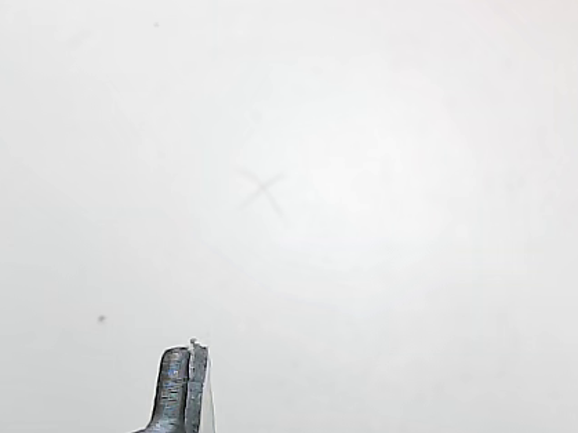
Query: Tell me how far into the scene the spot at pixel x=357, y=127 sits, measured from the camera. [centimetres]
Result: 22.5 centimetres
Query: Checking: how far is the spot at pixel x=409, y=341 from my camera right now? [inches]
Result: 8.1 inches
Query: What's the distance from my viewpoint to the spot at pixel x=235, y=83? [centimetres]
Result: 22.5 centimetres
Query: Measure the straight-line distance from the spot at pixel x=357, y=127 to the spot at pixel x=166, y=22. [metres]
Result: 0.054 metres
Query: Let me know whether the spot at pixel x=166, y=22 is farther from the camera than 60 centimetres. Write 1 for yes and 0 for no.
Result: 0
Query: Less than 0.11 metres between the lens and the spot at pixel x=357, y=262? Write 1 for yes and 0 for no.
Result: 0
